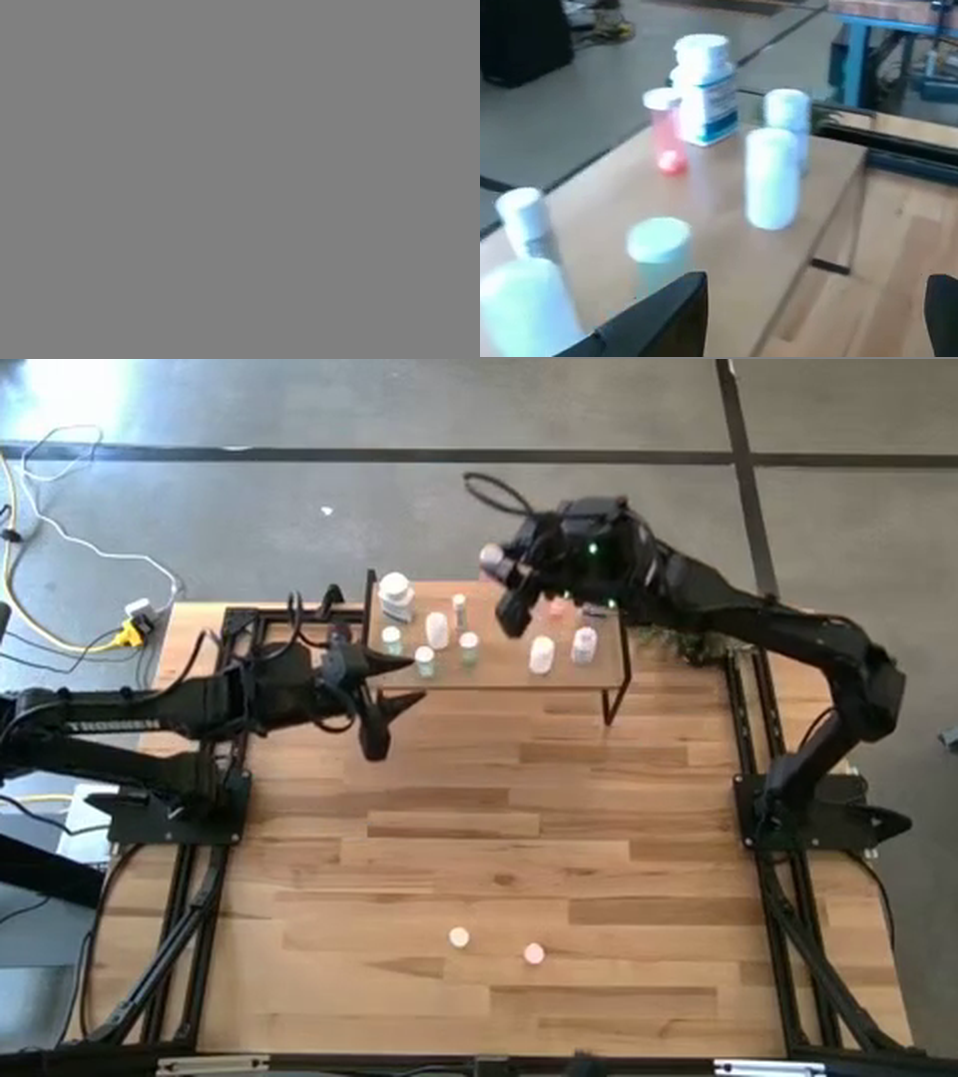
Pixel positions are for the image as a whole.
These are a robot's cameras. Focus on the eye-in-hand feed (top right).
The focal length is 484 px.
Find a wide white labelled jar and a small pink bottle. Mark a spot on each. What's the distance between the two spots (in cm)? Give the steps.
Wide white labelled jar: pixel (702, 85), depth ≈ 39.1 cm
Small pink bottle: pixel (662, 131), depth ≈ 36.7 cm
Offset across the image ≈ 4.9 cm
Depth offset = 39.1 - 36.7 = 2.4 cm
Straight-line distance = √(offset across the image² + depth offset²) = √(4.9² + 2.4²) = 5.5 cm
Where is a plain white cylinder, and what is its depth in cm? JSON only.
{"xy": [772, 177], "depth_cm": 30.5}
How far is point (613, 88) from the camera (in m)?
3.094
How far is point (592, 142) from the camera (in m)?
2.494
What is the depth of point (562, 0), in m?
3.298
